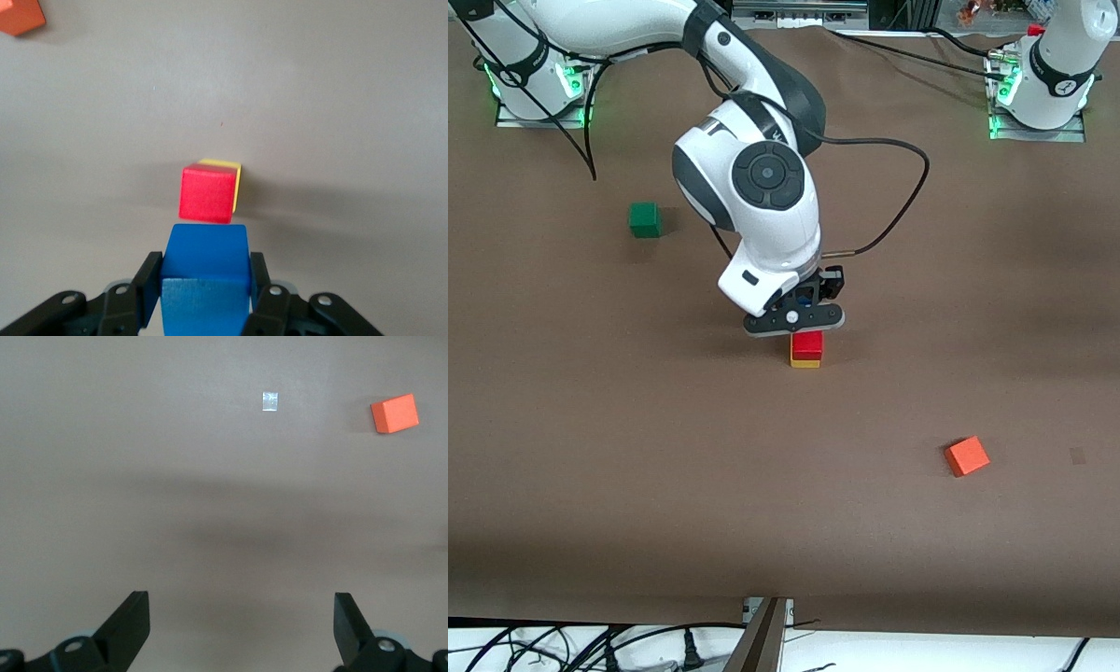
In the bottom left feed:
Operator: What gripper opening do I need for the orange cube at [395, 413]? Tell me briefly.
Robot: 6.5 cm or so.
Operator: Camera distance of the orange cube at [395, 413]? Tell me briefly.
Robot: Approximately 48.0 cm.
